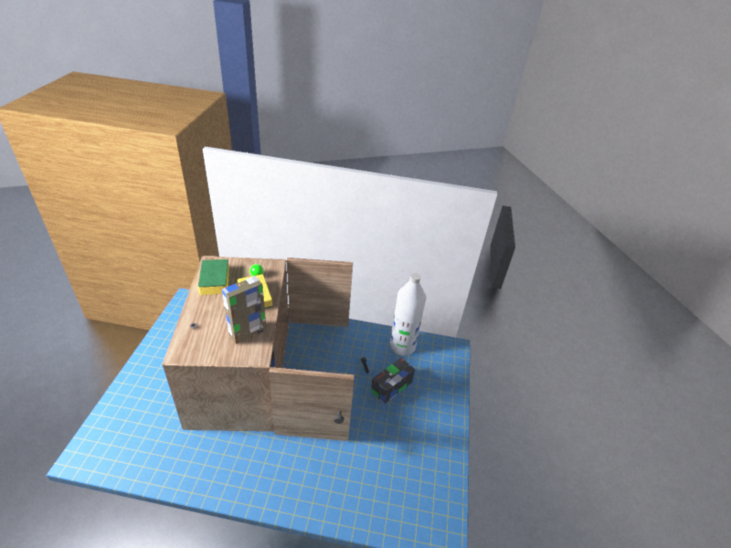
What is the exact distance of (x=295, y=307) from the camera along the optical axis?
1.628m

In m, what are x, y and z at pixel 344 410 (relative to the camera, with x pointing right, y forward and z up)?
(-0.056, 1.256, -0.356)

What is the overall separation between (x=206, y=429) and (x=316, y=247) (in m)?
0.882

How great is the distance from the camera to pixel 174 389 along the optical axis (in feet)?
4.009

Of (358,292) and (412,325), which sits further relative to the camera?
(358,292)

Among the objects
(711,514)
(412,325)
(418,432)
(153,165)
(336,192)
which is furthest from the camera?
(711,514)

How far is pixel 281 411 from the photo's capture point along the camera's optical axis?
4.181ft

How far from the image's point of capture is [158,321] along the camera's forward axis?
5.380ft

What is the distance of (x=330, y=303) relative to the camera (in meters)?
1.613

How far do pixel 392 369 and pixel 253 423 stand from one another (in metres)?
0.434

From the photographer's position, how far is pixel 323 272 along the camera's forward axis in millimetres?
1525

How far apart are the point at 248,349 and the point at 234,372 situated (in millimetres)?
66

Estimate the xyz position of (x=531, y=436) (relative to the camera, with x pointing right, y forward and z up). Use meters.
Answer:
(0.844, 2.453, -0.825)

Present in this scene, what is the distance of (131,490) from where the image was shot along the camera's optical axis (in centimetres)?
120.9

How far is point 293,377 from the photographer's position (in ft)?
3.865

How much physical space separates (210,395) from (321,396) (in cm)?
28.8

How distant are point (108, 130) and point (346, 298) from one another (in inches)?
49.81

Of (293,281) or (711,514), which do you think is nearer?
(293,281)

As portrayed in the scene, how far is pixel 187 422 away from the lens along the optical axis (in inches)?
51.92

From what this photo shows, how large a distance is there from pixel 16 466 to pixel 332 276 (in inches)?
70.16

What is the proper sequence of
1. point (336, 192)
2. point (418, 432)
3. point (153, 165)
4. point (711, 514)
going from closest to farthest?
point (418, 432) < point (336, 192) < point (153, 165) < point (711, 514)

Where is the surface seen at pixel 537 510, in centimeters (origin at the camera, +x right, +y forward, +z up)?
(77.4, 216.7, -106.2)

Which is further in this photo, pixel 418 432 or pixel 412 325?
pixel 412 325
